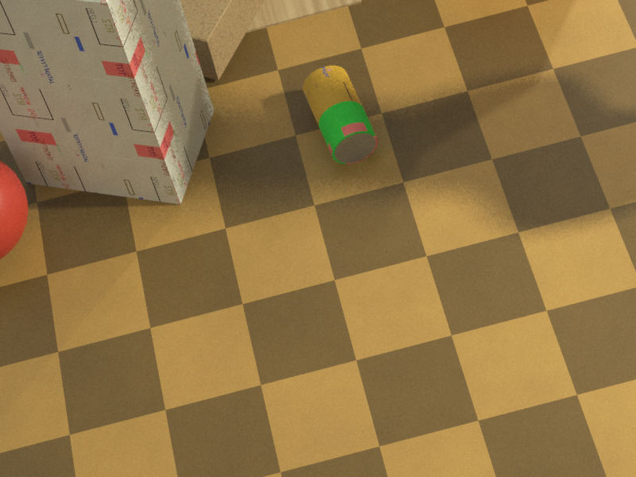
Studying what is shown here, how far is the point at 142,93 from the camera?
0.75 m

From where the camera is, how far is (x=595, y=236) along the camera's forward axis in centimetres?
78.4

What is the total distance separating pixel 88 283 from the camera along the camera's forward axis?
810mm

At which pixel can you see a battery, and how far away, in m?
(339, 114), 0.817 m

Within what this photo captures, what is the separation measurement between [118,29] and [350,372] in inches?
7.95

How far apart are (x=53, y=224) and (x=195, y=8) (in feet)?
0.47

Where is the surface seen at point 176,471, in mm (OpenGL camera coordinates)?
(-68, -112, -743)

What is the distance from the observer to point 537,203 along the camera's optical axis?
0.80 metres

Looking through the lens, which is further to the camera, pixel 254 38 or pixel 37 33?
pixel 254 38

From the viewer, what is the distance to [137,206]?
2.734ft

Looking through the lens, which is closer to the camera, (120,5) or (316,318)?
(120,5)

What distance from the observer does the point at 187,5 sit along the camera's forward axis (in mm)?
860

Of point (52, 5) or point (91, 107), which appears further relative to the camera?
point (91, 107)

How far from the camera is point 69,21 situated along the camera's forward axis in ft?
2.35

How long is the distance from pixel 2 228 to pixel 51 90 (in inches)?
3.11

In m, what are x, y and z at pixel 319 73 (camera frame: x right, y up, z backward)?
(0.001, 0.090, -0.834)

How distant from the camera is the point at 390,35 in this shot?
0.88 m

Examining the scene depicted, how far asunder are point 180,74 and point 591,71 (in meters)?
0.23
